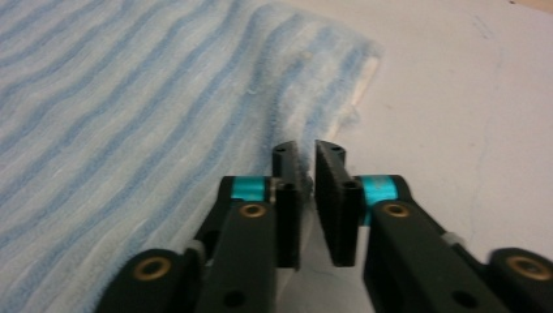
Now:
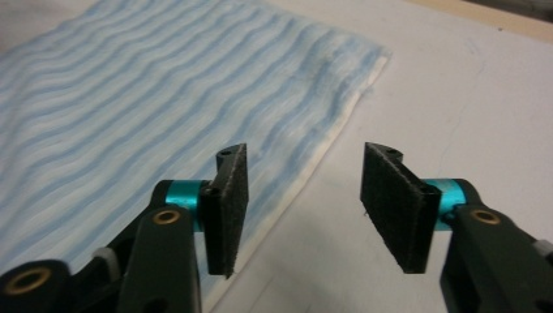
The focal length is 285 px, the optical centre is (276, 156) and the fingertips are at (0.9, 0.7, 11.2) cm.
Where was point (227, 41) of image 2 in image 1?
[141, 38]
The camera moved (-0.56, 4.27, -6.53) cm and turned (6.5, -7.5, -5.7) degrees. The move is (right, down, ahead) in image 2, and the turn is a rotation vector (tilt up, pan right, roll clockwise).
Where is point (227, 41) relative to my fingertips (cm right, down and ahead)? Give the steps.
In image 1: (141, 38)
Lens distortion: small
With the camera's turn undone = (141, 38) rotated by (-6.5, 7.5, 5.7) degrees = (198, 69)
Disparity in x = 198 - 227 = -29 px
Pixels from centre = 198 - 276 = -78 px
Depth = (focal length * move right - pixels from centre * move ahead) / disparity = (285 * (-0.56) - (-78) * (-6.53)) / (-29) = (-159.6 - 509.34) / (-29) = -668.94 / (-29) = 23.1 cm
Right of the camera = (x - centre x) * depth / focal length = (227 - 276) * 23.1 / 285 = -4.0 cm
Down from the camera = (y - centre y) * depth / focal length = (41 - 156) * 23.1 / 285 = -9.3 cm
From the fingertips = (right, down, depth) - fingertips = (-4.0, -9.3, 23.1) - (0.9, 0.7, 11.2) = (-4.9, -10.0, 11.9) cm
Between the fingers? no
